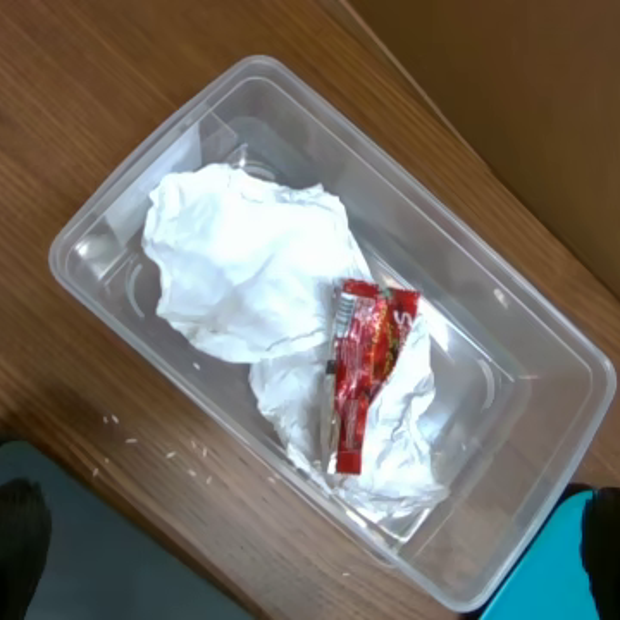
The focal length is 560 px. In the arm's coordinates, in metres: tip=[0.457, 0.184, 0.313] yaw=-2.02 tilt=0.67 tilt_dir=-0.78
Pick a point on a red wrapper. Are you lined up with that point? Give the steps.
Red wrapper: pixel (355, 369)
Spot straight below the gripper: (206, 431)
Offset right in the image ≈ 0.098 m
Offset up in the image ≈ 0.044 m
Image right, in the arm's axes = (cos(yaw), sin(yaw)) = (cos(-2.02), sin(-2.02)) = (-0.434, -0.901)
Image up, in the arm's axes = (-sin(yaw), cos(yaw)) = (0.901, -0.434)
Move = offset right * image right + offset up * image up = 0.098 * (-0.434, -0.901) + 0.044 * (0.901, -0.434) = (-0.003, -0.107) m
Target = tip + move = (0.457, 0.184) + (-0.003, -0.107) = (0.454, 0.077) m
Length of the move = sqrt((-0.003)^2 + (-0.107)^2) = 0.107 m
Lined up (within 0.02 m)? 0.107 >= 0.02, so no
